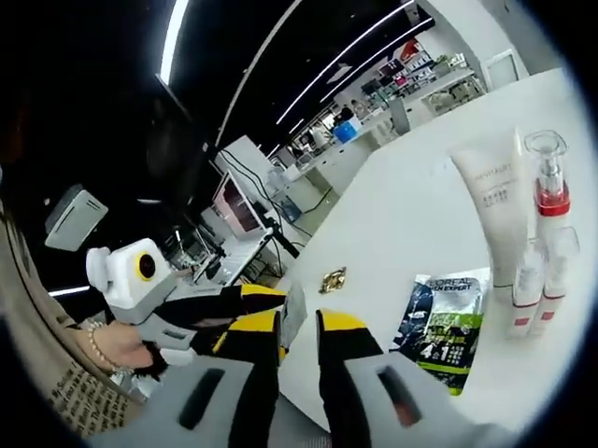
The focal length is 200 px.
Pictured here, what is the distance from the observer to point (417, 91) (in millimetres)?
2069

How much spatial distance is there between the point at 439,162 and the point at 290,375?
621 mm

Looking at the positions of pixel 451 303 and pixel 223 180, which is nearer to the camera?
pixel 451 303

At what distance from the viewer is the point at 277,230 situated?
0.742m

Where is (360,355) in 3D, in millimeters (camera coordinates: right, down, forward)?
(26, 53, 64)

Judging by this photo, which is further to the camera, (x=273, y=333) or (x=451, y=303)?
(x=451, y=303)

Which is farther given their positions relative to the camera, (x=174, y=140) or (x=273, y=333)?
(x=174, y=140)

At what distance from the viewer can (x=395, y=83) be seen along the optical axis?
129.40 inches

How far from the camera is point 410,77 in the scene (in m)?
2.973

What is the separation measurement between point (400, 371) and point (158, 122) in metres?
0.800

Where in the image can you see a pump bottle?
[547,186]

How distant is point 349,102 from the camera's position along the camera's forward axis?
4.644 m

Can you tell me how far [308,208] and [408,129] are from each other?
8.574ft

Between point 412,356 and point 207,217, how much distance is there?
577.9 cm

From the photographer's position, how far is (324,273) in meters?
0.464

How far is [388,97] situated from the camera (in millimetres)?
3744

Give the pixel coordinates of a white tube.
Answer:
[491, 201]

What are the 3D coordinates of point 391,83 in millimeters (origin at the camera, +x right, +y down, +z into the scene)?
(2254, -3336, 3378)

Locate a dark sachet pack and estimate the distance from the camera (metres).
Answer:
(444, 317), 0.166 metres

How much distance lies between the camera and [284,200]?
4.095 metres
